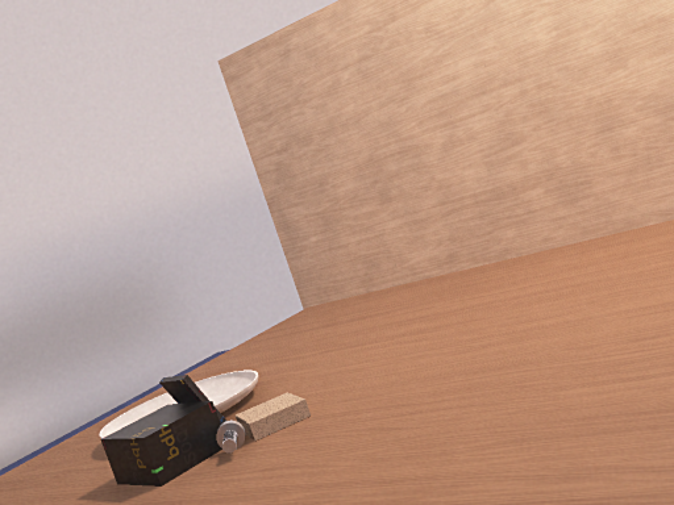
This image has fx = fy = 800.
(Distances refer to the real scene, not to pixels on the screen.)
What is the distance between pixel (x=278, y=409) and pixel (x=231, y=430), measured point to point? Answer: 5.7cm
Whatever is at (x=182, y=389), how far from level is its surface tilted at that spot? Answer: 67°
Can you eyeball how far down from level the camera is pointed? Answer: 4°
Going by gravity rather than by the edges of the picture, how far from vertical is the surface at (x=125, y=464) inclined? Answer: 0°
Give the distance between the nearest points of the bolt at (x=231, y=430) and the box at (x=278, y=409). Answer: 0.5cm
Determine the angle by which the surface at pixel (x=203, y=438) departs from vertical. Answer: 0°
